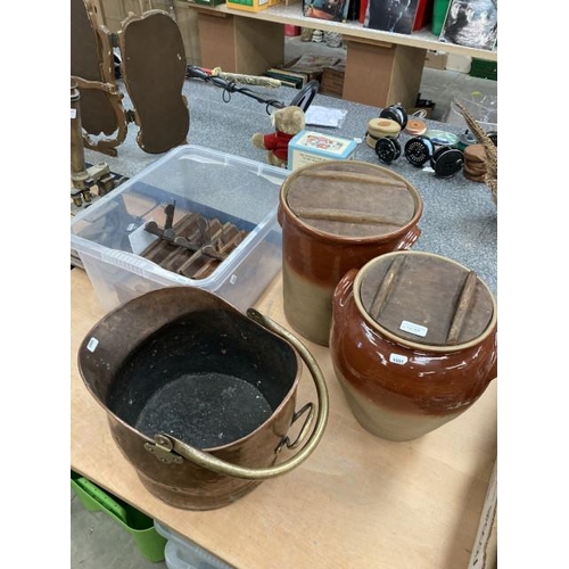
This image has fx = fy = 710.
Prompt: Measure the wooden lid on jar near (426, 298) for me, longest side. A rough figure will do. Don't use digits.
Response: twenty-four centimetres

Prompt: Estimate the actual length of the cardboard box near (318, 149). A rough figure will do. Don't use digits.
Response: seventeen centimetres

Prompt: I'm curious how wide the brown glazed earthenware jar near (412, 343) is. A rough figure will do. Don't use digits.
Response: thirty-one centimetres

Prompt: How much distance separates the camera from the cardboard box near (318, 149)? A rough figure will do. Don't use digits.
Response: one hundred seventy-one centimetres

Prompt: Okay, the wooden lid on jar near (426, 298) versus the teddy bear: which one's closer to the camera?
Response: the wooden lid on jar

